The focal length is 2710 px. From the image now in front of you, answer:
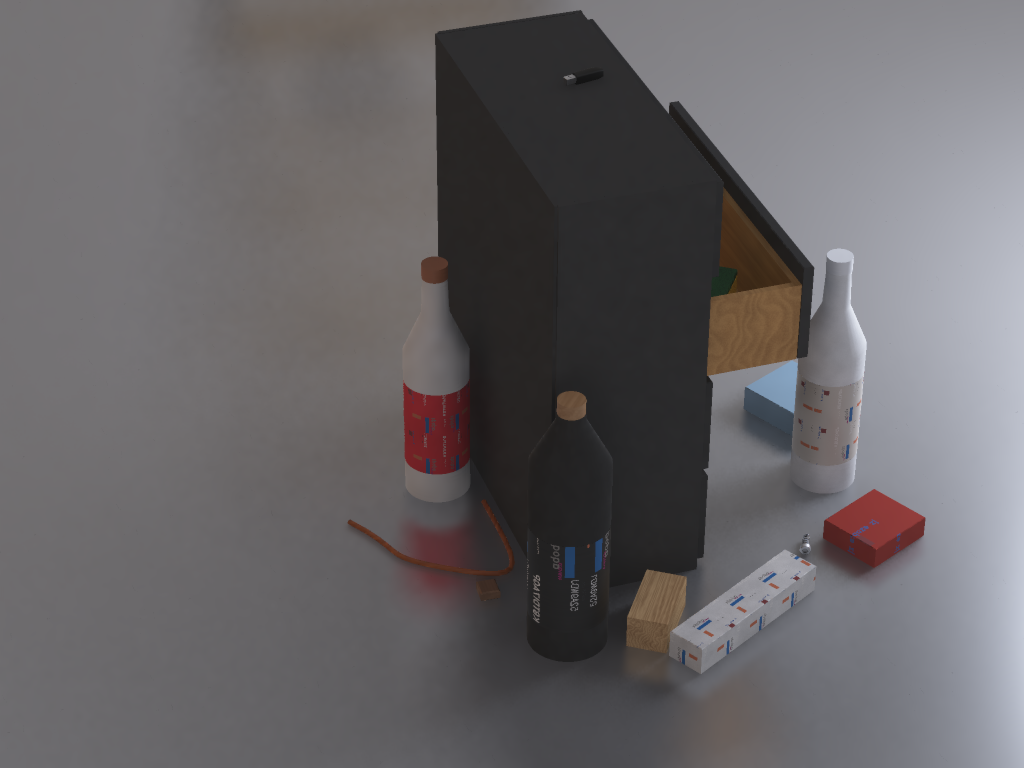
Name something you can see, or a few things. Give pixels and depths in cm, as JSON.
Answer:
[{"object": "box", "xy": [742, 611], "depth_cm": 292.2}]

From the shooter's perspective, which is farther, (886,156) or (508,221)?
(886,156)

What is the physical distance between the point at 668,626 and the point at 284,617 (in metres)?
0.42

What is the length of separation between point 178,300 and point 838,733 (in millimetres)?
1133

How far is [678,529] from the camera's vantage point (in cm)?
299.8

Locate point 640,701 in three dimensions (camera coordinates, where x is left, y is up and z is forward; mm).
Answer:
(-135, -334, 2853)

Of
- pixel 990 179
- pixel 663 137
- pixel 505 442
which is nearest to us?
pixel 663 137

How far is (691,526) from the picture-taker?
3002mm

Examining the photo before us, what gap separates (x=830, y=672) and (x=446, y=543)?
0.47 meters

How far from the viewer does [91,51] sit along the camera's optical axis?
4.08 metres

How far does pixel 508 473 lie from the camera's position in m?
3.06

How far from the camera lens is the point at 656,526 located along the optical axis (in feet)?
9.79

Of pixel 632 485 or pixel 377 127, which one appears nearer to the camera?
pixel 632 485

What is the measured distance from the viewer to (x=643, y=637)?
114.76 inches

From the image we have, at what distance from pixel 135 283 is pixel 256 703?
85.8cm

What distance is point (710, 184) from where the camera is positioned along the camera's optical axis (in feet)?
9.05

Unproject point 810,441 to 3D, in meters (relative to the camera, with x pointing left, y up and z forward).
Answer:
(-0.343, -0.066, 3.124)

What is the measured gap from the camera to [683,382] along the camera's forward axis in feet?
9.47
